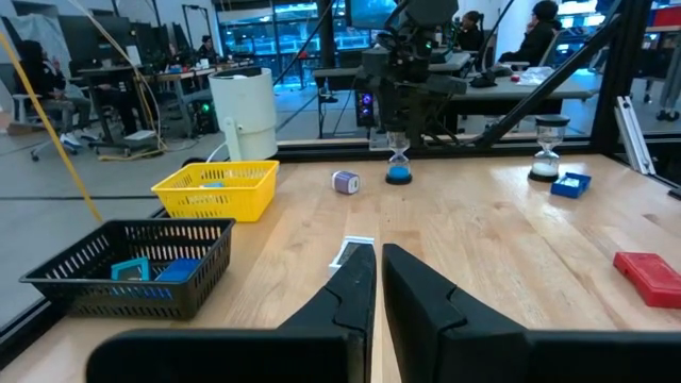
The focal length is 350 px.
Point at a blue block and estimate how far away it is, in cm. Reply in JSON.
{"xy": [570, 185], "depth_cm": 48.2}
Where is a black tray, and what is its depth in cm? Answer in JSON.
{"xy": [126, 234], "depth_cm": 38.7}
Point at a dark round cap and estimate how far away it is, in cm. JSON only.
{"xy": [549, 120], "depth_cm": 51.3}
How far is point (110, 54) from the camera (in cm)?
342.9
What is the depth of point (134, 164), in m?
3.45
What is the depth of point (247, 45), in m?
3.98
